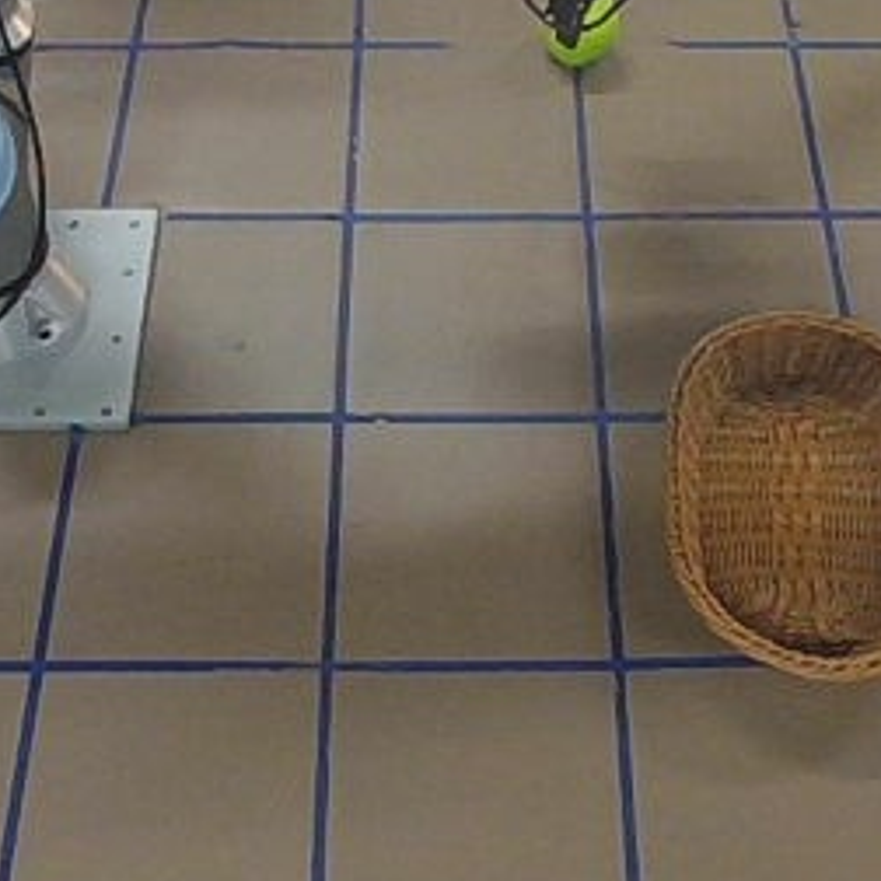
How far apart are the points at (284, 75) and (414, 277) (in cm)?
31.4
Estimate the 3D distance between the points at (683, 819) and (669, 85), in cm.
79.2
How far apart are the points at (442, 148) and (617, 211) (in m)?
0.197
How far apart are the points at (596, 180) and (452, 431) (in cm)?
33.3
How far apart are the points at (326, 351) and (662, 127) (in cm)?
44.1
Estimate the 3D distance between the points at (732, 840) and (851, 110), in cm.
79.3
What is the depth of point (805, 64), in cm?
139.8
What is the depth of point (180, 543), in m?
1.121
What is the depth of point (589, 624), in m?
1.080
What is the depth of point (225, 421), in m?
1.183
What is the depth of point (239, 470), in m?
1.157
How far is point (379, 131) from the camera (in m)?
1.356
